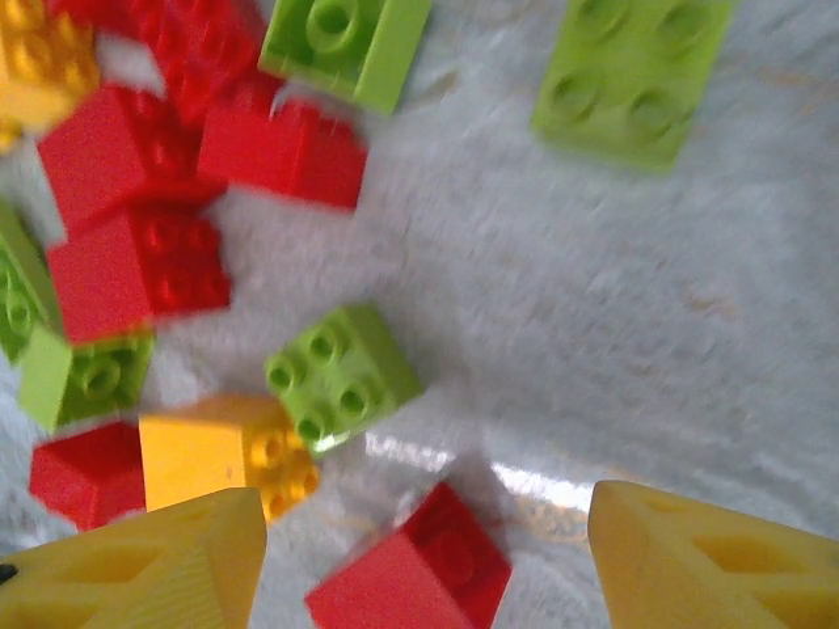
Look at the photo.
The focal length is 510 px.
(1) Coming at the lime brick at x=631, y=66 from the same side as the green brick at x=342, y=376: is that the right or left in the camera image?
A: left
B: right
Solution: A
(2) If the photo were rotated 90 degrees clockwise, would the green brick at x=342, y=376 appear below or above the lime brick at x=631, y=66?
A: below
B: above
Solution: B
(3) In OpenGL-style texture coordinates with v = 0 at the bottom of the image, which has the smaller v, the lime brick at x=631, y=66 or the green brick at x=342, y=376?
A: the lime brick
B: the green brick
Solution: B
